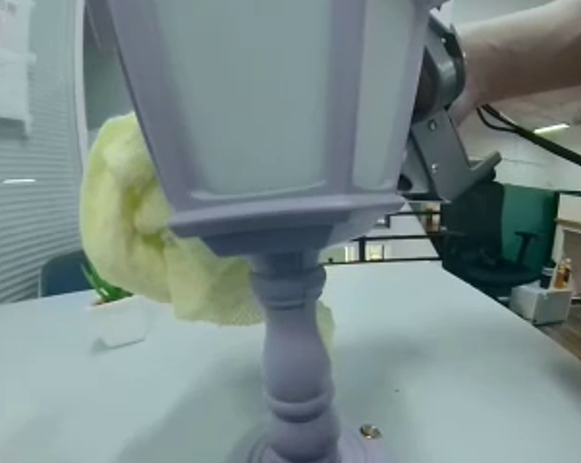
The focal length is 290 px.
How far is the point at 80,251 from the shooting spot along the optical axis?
2.677 ft

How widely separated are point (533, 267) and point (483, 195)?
67.6 centimetres

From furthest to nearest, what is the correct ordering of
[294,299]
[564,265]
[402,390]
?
[564,265] → [402,390] → [294,299]

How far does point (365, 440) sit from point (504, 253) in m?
2.264

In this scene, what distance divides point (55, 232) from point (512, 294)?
2637mm

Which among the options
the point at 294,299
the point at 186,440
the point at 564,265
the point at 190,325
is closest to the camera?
the point at 294,299

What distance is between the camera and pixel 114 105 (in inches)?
73.82

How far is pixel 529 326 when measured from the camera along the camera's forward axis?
0.709 ft

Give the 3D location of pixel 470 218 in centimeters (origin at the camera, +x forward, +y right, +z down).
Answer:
(177.7, 117.1, -14.2)

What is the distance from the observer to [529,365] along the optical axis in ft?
0.518

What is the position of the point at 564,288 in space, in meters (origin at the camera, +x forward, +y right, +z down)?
(1.641, 2.038, 0.269)

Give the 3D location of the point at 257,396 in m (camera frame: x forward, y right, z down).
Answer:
(0.162, -0.023, 0.102)

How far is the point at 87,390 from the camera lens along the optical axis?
0.584ft

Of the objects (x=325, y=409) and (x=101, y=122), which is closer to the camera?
(x=325, y=409)

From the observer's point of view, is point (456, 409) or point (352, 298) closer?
point (456, 409)

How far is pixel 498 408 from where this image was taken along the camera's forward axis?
12.2cm

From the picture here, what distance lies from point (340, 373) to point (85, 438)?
172mm

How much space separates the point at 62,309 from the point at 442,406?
1.842 feet

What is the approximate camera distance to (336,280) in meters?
0.410

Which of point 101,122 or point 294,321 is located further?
point 101,122

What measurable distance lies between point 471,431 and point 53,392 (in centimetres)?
30.4

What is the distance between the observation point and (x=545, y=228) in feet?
5.886

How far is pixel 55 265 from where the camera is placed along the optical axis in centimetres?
74.0
